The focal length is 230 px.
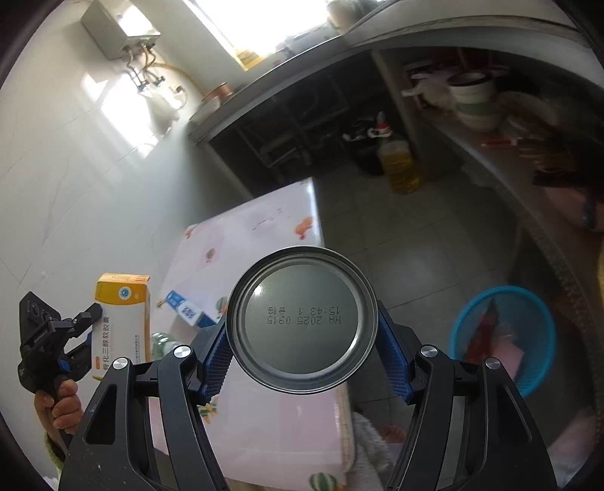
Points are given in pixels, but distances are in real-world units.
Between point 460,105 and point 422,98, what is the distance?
260mm

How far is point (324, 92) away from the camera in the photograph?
1.128 metres

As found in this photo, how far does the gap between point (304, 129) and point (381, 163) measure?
614mm

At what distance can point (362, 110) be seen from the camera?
1.198m

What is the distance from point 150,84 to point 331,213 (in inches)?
49.26

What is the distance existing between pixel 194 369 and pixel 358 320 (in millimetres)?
65

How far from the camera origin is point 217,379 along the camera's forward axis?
74mm

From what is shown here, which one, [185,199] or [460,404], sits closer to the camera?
[460,404]

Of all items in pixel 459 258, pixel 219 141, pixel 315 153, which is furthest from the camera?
pixel 315 153

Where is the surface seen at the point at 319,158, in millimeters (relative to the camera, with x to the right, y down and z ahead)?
(74, -621, 1516)

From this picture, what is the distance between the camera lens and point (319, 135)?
137.3cm

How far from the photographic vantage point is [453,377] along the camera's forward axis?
0.182 feet

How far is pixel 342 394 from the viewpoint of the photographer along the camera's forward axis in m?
0.206

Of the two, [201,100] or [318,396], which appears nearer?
[318,396]

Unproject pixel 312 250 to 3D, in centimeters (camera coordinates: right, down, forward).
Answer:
(0.1, 0.1, 10.3)

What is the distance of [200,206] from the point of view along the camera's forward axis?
0.977 meters

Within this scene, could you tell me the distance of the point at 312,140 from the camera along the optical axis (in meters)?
1.404
